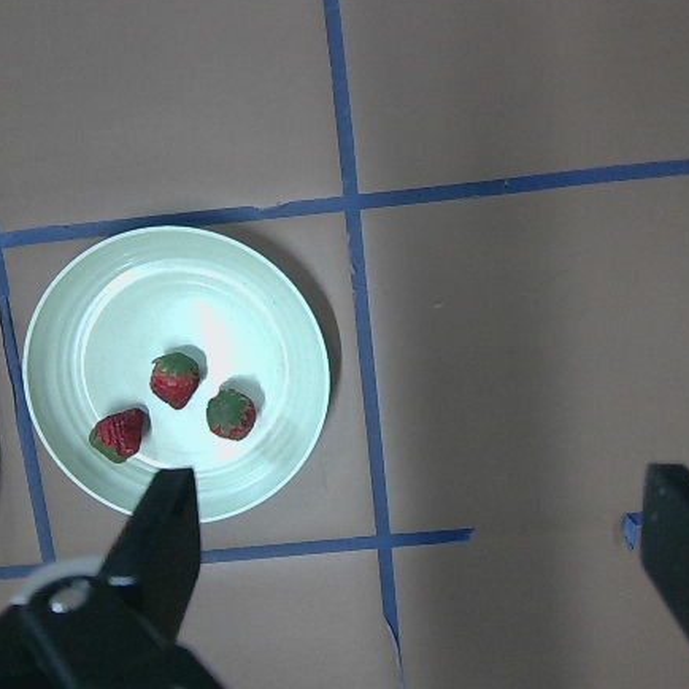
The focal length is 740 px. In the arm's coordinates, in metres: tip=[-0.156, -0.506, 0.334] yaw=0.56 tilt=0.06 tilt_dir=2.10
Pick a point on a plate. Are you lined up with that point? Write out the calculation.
Plate: at (156, 291)
Where the gripper would land: (393, 290)
Gap right in the image: about -0.158 m
Gap up in the image: about 0.002 m
Image right, in the arm's axes = (cos(yaw), sin(yaw)) = (cos(0.56), sin(0.56)) = (0.847, 0.531)
Image up, in the arm's axes = (-sin(yaw), cos(yaw)) = (-0.531, 0.847)
Move = gap right * image right + gap up * image up = -0.158 * (0.847, 0.531) + 0.002 * (-0.531, 0.847) = (-0.135, -0.082) m
New position = tip + move = (-0.156, -0.506) + (-0.135, -0.082) = (-0.291, -0.588) m
Length of the move = sqrt((-0.135)^2 + (-0.082)^2) = 0.158 m
Lined up (within 0.02 m)? 0.158 >= 0.02, so no
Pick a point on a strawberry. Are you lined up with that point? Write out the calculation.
Strawberry: at (173, 383)
Where the gripper would land: (393, 290)
Gap right in the image: about -0.140 m
Gap up in the image: about -0.052 m
Image right, in the arm's axes = (cos(yaw), sin(yaw)) = (cos(0.56), sin(0.56)) = (0.847, 0.531)
Image up, in the arm's axes = (-sin(yaw), cos(yaw)) = (-0.531, 0.847)
Move = gap right * image right + gap up * image up = -0.140 * (0.847, 0.531) + (-0.052) * (-0.531, 0.847) = (-0.091, -0.118) m
New position = tip + move = (-0.156, -0.506) + (-0.091, -0.118) = (-0.247, -0.624) m
Length of the move = sqrt((-0.091)^2 + (-0.118)^2) = 0.149 m
Lined up (within 0.02 m)? 0.149 >= 0.02, so no
